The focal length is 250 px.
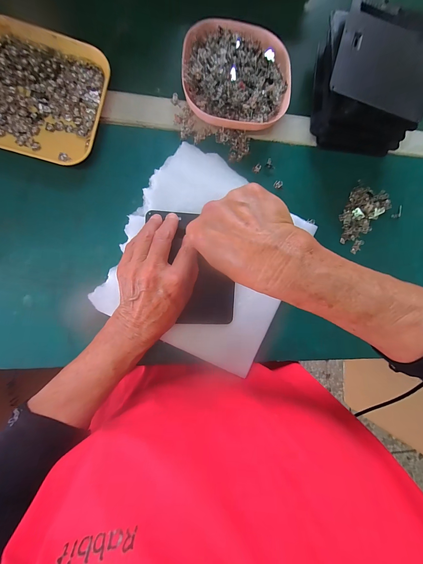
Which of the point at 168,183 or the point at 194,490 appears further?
the point at 168,183

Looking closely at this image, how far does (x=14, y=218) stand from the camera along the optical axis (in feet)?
0.974

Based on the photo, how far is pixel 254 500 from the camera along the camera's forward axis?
0.539 feet

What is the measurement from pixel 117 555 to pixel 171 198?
0.316m

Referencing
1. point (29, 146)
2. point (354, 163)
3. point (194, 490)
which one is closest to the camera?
point (194, 490)

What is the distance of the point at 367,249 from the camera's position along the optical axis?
364mm

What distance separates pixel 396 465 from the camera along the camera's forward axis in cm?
19.1

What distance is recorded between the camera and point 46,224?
30.2cm

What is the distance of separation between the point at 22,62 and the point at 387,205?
498 mm

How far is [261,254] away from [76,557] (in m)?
0.234

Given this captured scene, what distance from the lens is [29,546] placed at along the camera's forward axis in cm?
17.2

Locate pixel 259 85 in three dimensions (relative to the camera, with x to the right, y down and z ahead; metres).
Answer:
(0.061, -0.249, 0.316)

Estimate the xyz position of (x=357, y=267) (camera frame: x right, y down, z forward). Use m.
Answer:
(0.114, -0.011, 0.196)

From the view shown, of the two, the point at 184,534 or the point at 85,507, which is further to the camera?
the point at 85,507

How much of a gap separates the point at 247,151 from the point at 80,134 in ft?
0.681

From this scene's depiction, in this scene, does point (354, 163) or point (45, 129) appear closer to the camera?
point (45, 129)

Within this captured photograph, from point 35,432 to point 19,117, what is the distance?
1.127ft

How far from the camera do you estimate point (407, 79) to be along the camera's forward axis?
0.285 metres

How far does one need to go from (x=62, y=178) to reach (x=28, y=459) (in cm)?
29.8

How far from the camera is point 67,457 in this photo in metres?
0.220

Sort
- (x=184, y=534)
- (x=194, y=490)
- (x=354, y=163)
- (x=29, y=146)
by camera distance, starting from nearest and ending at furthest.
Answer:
(x=184, y=534) → (x=194, y=490) → (x=29, y=146) → (x=354, y=163)

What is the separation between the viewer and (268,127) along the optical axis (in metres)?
0.329

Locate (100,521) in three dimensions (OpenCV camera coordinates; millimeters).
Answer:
(-75, 163, 170)
